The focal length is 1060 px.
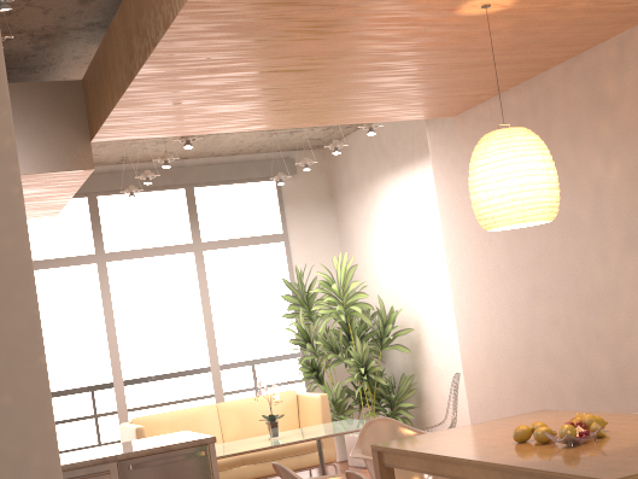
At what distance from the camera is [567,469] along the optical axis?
3706 millimetres

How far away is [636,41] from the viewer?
5.71 meters

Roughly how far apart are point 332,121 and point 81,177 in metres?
1.69

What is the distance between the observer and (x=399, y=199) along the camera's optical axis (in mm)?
10462

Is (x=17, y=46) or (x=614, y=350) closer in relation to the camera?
(x=614, y=350)

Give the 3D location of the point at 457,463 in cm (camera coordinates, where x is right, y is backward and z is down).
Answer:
(59, -446, 95)

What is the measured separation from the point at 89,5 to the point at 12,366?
13.1 ft

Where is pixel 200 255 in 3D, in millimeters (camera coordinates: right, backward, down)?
(-1257, -11524, 172)

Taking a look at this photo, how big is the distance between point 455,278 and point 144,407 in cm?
447

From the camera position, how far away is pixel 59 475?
8.20 feet

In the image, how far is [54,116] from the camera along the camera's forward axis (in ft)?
22.3

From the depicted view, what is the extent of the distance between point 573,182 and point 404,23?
190 centimetres

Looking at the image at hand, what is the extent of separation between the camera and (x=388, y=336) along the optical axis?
34.4ft

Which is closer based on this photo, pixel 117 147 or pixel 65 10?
pixel 65 10

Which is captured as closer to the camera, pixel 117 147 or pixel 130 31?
pixel 130 31

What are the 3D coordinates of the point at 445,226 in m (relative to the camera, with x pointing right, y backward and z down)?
(0.96, -8.05, -0.10)

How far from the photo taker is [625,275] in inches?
236

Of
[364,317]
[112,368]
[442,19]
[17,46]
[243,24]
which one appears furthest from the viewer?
[112,368]

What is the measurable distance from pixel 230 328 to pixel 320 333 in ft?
3.55

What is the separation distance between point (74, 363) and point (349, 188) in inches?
134

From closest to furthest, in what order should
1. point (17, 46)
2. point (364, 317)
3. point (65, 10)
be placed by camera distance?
point (65, 10) → point (17, 46) → point (364, 317)

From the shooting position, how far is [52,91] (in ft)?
22.4

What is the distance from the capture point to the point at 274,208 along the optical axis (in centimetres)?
1188
